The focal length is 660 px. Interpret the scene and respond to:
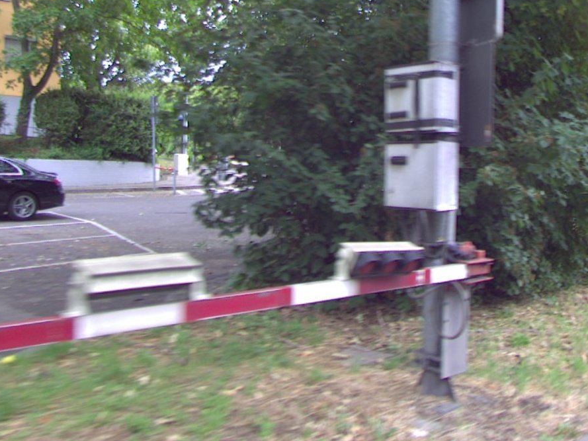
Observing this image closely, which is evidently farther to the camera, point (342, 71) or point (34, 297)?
point (34, 297)

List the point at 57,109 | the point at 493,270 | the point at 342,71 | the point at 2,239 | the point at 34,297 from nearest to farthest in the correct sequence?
the point at 342,71 < the point at 493,270 < the point at 34,297 < the point at 2,239 < the point at 57,109

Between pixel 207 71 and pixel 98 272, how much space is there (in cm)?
337

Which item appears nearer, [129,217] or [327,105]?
[327,105]

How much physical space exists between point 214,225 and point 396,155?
2.61 meters

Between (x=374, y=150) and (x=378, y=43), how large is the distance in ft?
3.14

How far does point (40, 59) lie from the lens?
24244 millimetres

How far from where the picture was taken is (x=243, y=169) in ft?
19.9

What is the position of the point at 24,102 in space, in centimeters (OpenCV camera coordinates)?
(-1026, -433, 2506)

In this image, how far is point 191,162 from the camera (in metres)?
6.85

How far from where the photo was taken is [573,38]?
8.50 metres

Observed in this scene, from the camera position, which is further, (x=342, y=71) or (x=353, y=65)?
(x=353, y=65)

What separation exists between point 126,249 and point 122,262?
1279 mm

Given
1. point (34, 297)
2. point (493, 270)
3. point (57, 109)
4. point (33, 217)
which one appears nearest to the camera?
point (493, 270)

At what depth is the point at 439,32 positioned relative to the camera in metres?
4.02

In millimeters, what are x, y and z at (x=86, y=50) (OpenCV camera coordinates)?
(-8796, -6976, 27768)

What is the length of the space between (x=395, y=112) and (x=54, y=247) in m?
8.34

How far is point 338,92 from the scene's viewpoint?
5.75m

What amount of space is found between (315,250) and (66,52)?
74.1 feet

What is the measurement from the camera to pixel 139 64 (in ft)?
22.3

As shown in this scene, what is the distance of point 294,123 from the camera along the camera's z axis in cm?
693

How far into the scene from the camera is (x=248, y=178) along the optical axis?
6.26 m

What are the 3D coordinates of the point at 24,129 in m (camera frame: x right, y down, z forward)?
(-10.40, -3.37, 25.38)
